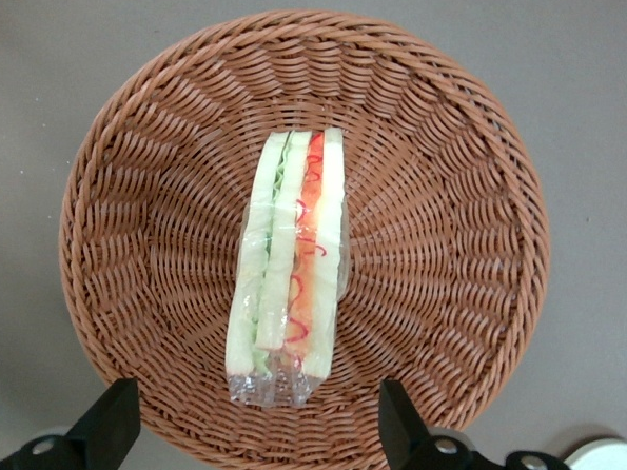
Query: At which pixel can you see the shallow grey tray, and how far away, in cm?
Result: not in frame
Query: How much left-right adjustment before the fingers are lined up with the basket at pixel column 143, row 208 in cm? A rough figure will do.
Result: left by 9 centimetres
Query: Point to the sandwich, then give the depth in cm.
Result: column 290, row 261, 20 centimetres
